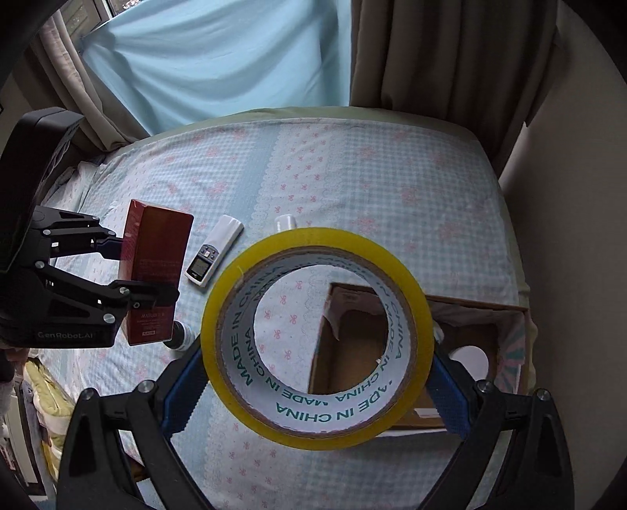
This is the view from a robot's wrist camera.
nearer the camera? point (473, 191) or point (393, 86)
point (473, 191)
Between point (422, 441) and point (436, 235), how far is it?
approximately 37.4 centimeters
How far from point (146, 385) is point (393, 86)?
approximately 79.7 centimeters
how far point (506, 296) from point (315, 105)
approximately 92.7 centimeters
